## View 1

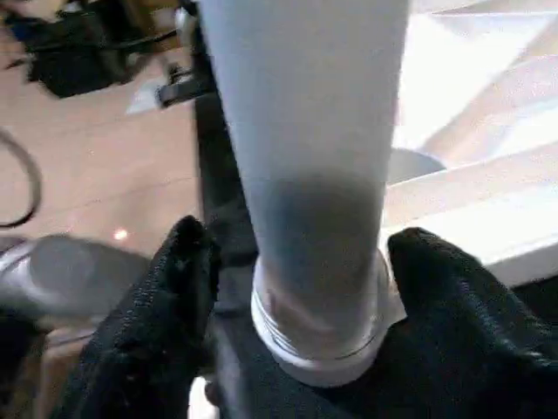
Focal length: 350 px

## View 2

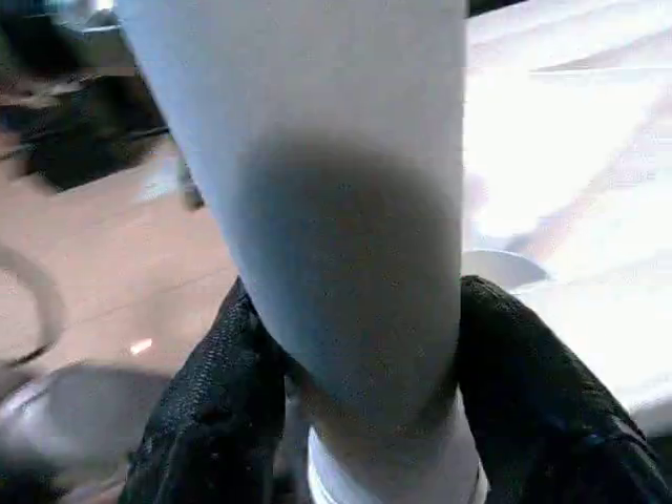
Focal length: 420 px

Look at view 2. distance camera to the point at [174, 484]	5.8 centimeters.
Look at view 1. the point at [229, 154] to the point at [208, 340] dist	15.8 centimeters.
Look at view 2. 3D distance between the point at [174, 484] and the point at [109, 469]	29.9 centimeters.
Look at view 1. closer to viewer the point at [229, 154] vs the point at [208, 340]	The point at [208, 340].
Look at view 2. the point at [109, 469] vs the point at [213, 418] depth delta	22.9 centimeters.
